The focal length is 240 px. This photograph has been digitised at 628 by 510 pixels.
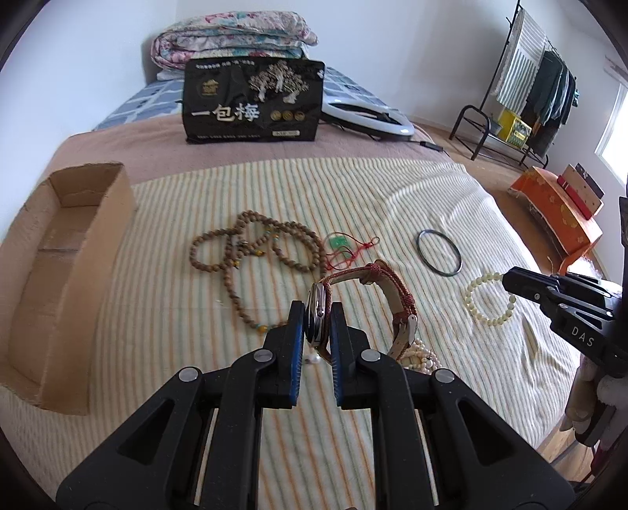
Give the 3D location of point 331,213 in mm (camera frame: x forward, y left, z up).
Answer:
(285, -20, 39)

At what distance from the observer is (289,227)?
0.255 m

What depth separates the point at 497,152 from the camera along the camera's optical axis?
1872 mm

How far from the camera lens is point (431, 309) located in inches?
8.81

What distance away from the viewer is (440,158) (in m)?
0.483

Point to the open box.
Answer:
[66, 274]

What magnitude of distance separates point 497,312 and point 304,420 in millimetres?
257

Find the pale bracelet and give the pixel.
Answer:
(489,299)

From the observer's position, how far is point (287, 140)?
0.398 m

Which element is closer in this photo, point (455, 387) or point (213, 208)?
point (455, 387)

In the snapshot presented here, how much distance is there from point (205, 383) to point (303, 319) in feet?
0.169

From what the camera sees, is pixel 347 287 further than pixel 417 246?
No

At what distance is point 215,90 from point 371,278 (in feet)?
1.222

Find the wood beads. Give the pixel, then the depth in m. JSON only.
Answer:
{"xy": [255, 250], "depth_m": 0.229}

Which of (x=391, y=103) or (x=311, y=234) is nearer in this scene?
(x=311, y=234)

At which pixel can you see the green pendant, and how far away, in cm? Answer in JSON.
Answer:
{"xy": [337, 243], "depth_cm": 25.6}

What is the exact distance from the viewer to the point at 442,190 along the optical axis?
1.229 ft

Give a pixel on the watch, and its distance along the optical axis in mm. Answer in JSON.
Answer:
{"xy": [367, 304], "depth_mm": 216}

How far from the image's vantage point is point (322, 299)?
113mm

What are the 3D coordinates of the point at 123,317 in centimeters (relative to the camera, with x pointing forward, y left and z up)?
(15.8, 17.0, -6.3)

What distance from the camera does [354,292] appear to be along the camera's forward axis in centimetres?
22.1

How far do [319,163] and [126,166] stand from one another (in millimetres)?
320
